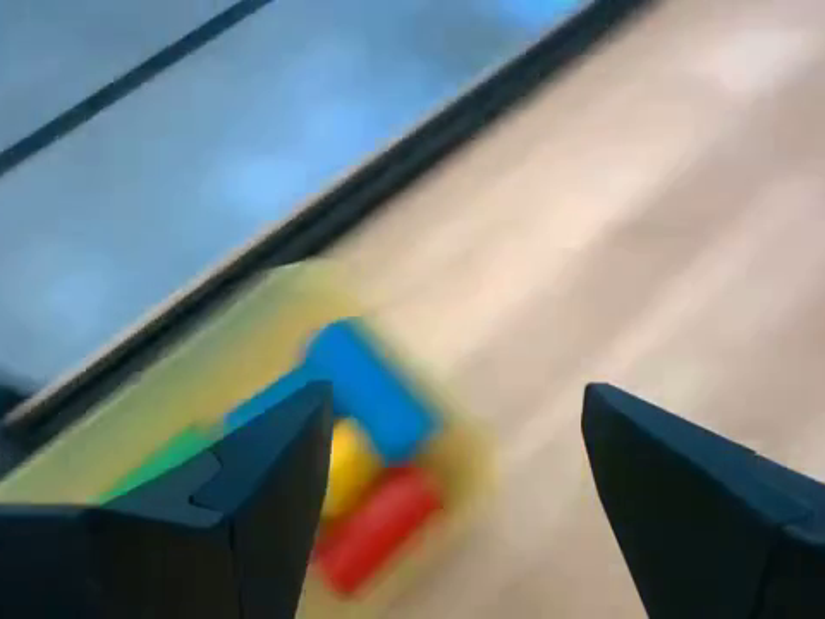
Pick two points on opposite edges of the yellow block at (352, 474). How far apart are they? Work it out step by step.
Physical size ≈ 3.3 cm
Edges: (347, 510), (359, 429)
Apparent size = sqrt((359 - 347)^2 + (510 - 429)^2) = 82 px
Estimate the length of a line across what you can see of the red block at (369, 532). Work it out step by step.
Physical size ≈ 5.6 cm
Edges: (325, 577), (427, 475)
Apparent size = sqrt((427 - 325)^2 + (577 - 475)^2) = 144 px
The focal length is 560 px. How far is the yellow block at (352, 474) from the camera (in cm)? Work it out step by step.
Distance from the camera = focal length * physical size / apparent size = 560 * 3.3 / 82 = 22.5 cm
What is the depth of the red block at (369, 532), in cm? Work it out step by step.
Distance from the camera = focal length * physical size / apparent size = 560 * 5.6 / 144 = 21.8 cm
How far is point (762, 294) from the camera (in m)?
0.289
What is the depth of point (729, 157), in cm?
32.2
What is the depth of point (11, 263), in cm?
119.2
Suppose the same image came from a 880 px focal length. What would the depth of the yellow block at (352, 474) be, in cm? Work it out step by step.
Distance from the camera = focal length * physical size / apparent size = 880 * 3.3 / 82 = 35.4 cm
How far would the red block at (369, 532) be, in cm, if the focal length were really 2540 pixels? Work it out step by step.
Distance from the camera = focal length * physical size / apparent size = 2540 * 5.6 / 144 = 98.8 cm
